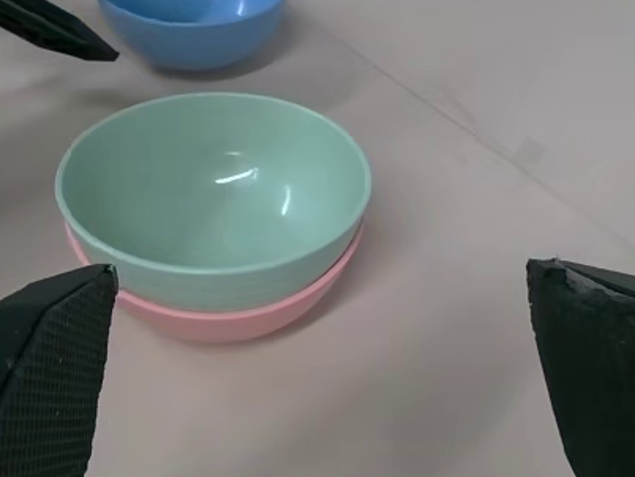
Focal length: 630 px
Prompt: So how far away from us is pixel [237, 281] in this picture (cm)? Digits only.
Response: 23.4

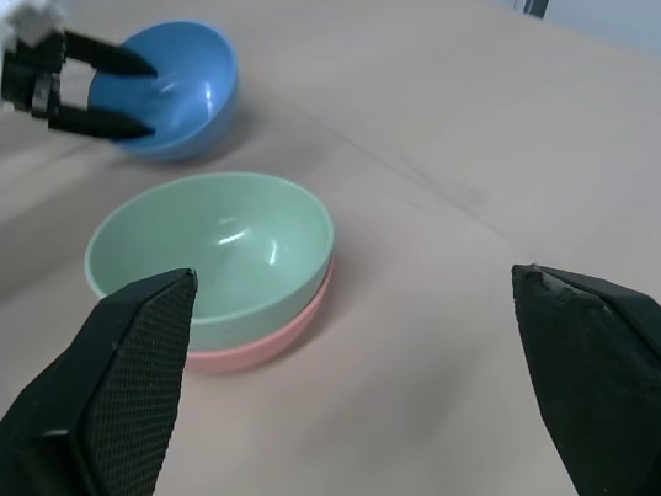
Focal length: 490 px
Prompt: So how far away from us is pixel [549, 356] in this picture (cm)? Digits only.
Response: 8.7

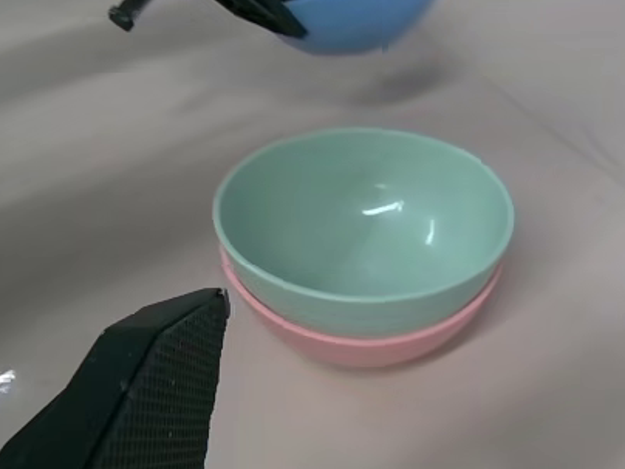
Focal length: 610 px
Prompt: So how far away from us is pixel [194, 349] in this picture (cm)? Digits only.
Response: 8.7

